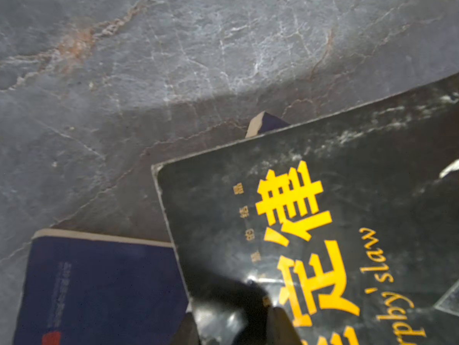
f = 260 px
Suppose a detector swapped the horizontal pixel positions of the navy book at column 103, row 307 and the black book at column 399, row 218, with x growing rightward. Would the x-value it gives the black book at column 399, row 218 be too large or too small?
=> too small
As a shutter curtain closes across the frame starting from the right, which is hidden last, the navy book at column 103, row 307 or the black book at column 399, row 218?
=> the navy book
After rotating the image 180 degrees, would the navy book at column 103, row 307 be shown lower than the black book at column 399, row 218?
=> no
